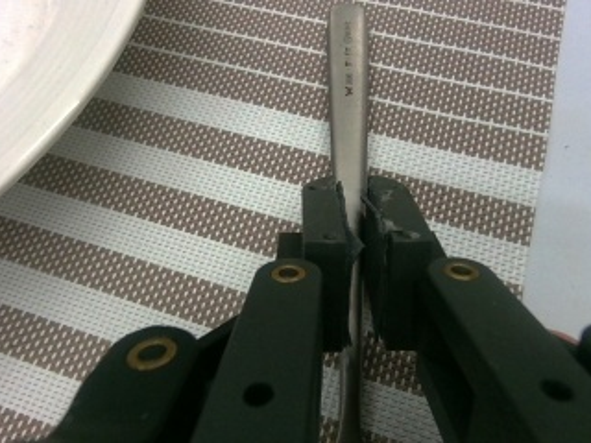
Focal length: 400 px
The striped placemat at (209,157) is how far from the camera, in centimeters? 12.4 cm
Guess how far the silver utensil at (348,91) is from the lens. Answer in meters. 0.110 m
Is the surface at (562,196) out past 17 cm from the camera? nope
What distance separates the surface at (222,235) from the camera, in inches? 4.5 in
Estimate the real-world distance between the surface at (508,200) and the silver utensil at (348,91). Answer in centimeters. 5.5 cm
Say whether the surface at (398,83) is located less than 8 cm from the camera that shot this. nope
